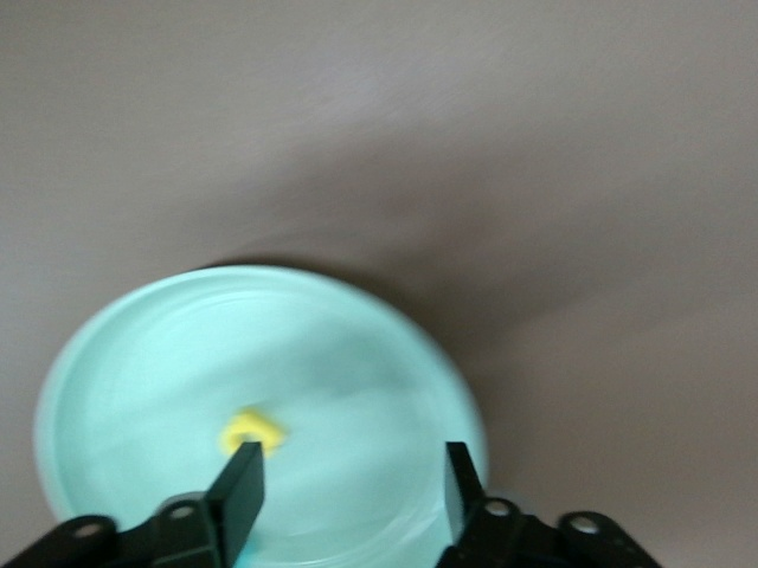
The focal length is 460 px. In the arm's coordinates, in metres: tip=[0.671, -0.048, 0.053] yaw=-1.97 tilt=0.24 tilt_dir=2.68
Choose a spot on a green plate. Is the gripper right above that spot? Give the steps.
Green plate: at (142, 355)
Spot straight below the gripper: (361, 392)
Error right in the picture ≈ -0.096 m
Error up in the picture ≈ 0.021 m
Picture right, in the arm's axes = (cos(yaw), sin(yaw)) = (cos(-1.97), sin(-1.97)) = (-0.389, -0.921)
Picture up, in the arm's axes = (-sin(yaw), cos(yaw)) = (0.921, -0.389)
Move = error right × picture right + error up × picture up = -0.096 × (-0.389, -0.921) + 0.021 × (0.921, -0.389) = (0.057, 0.080) m
New position = tip + move = (0.671, -0.048) + (0.057, 0.080) = (0.728, 0.032) m
Length of the move = √(0.057² + 0.080²) = 0.098 m
Lined up (within 0.02 m)? 0.098 ≥ 0.02, so no
